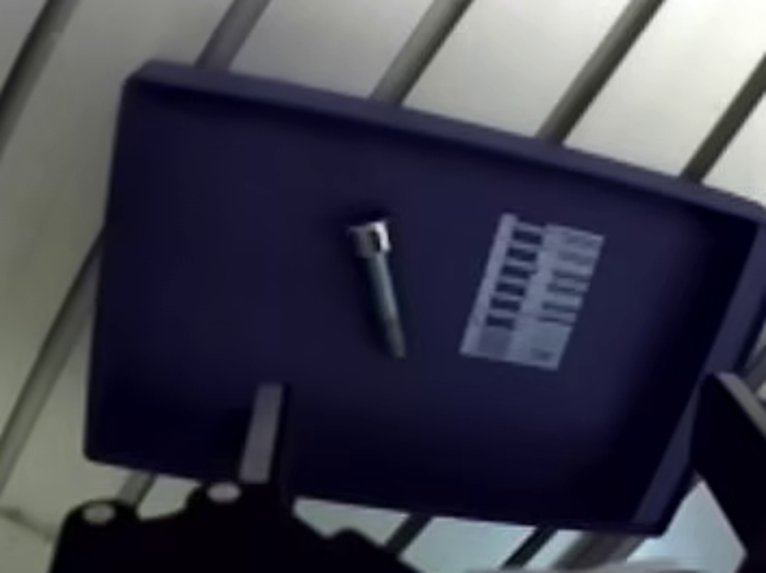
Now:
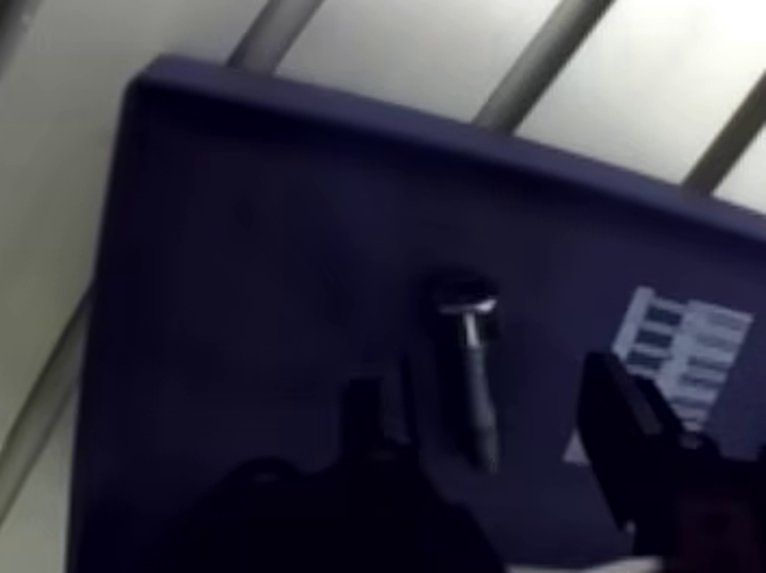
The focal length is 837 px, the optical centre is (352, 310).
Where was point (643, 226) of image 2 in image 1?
[504, 168]
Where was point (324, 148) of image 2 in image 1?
[264, 121]
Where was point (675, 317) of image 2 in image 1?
[537, 238]
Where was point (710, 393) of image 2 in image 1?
[576, 300]
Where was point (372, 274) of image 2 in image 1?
[303, 209]
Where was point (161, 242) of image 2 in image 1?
[154, 191]
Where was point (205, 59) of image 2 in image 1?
[180, 61]
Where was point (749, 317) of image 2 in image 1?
[600, 237]
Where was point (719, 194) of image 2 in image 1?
[568, 142]
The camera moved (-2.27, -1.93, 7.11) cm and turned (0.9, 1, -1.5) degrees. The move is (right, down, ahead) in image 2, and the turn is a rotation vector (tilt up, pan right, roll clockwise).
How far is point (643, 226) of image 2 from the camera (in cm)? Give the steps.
In image 1: (504, 168)
Lens distortion: too large to triangulate
Depth ≈ 18.0 cm
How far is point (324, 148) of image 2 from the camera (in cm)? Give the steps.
In image 1: (264, 121)
Lens distortion: small
Corrected for the turn = (264, 121) rotated by (-0.9, -1, 1.5) degrees = (254, 132)
Parallax in x = 254 - 324 = -70 px
Pixels from centre = 254 - 352 = -98 px
Depth = (focal length * move right - pixels from centre * move ahead) / parallax = (837 * (-2.27) - (-98) * 7.11) / (-70) = (-1899.99 - (-696.78)) / (-70) = -1203.21 / (-70) = 17.2 cm
